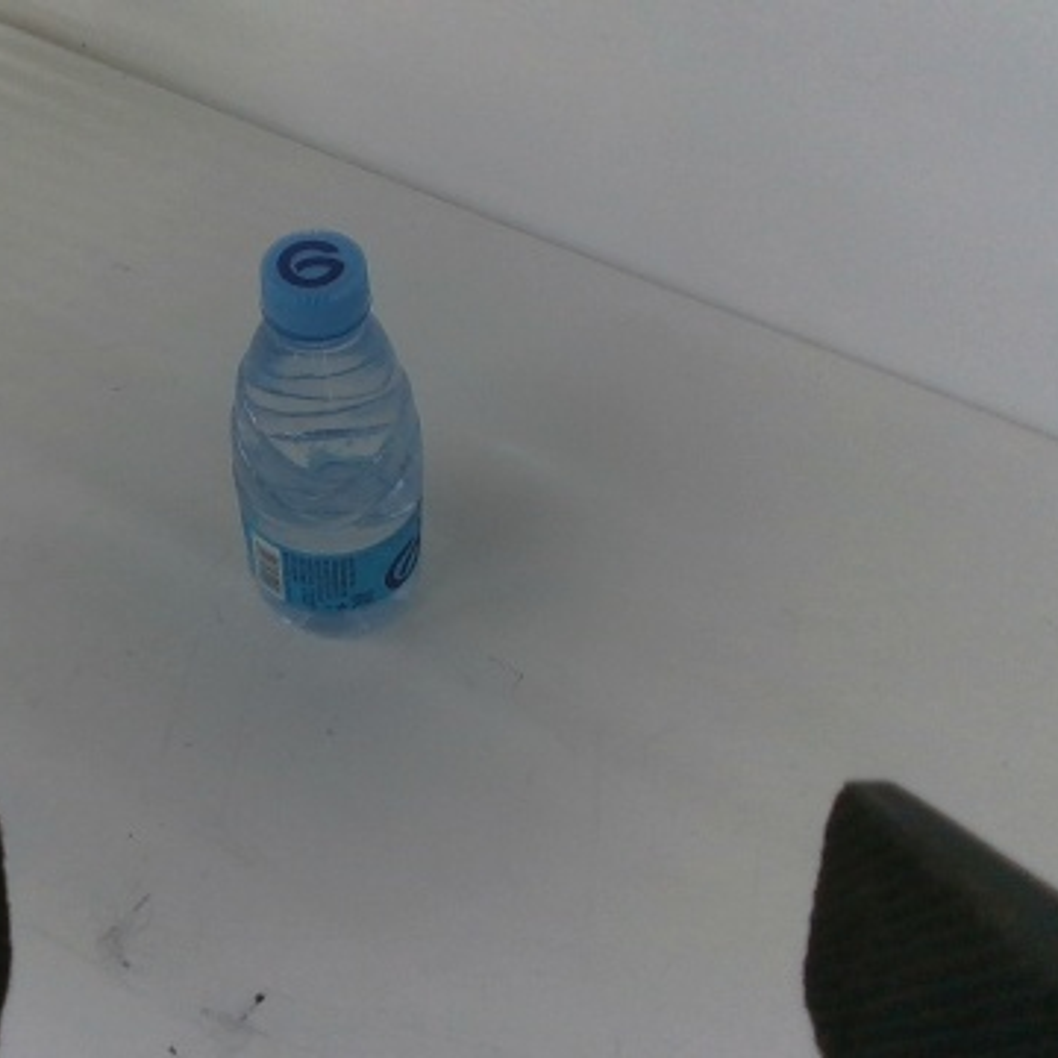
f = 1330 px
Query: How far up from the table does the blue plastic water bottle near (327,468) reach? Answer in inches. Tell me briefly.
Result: It stands 6.5 inches high.
